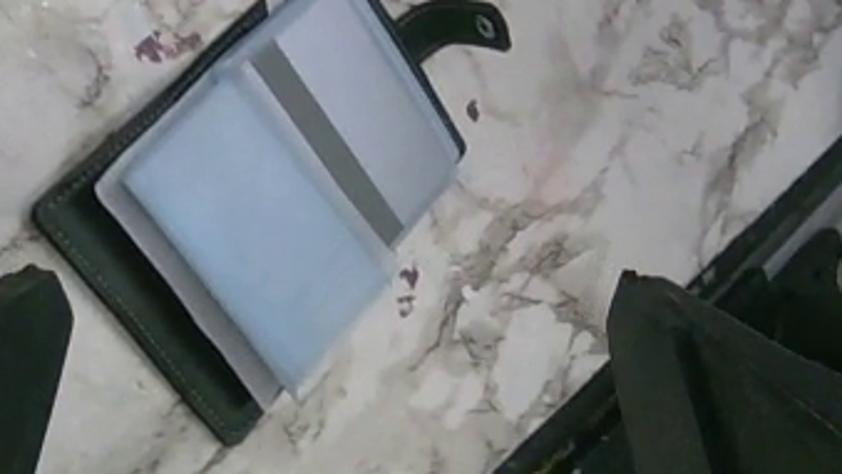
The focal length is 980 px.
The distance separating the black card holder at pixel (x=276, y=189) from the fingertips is 18.0 cm.
